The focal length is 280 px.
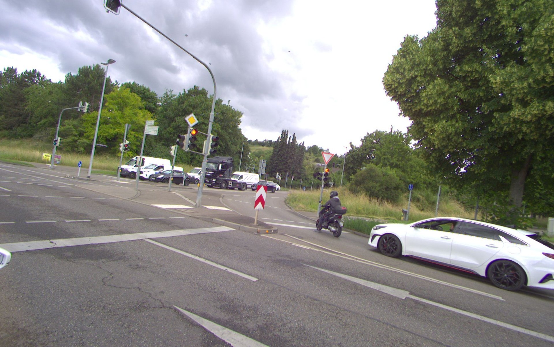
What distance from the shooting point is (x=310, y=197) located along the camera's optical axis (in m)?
25.3

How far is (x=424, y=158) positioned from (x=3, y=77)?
3673 inches

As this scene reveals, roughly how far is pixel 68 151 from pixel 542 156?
2222 inches

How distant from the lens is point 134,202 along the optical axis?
1124 centimetres

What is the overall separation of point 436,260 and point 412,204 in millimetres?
21707

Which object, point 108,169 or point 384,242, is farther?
point 108,169

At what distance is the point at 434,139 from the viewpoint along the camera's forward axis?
33.5 ft

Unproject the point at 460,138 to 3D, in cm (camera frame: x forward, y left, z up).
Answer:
(948, -606, 138)

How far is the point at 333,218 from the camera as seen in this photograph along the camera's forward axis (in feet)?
35.1

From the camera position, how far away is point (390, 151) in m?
34.8

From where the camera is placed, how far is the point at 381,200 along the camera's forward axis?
26.3m

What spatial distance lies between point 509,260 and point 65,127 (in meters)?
53.2

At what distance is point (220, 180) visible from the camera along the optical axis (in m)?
33.1

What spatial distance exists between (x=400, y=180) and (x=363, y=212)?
36.4ft

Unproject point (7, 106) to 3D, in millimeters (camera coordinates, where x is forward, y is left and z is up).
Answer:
(53284, 50765, 13468)

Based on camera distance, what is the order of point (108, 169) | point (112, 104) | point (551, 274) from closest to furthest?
point (551, 274), point (108, 169), point (112, 104)

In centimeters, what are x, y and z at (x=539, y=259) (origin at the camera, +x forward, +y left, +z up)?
(603, -553, -160)

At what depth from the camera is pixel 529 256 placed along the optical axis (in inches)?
242

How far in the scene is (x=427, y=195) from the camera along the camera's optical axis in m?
28.5

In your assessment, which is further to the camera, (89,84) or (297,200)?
(89,84)

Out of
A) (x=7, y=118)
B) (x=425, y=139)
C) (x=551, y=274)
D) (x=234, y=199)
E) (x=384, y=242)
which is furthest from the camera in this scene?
(x=7, y=118)

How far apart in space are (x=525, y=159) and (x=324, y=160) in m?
9.86

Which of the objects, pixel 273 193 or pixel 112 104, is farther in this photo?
pixel 112 104
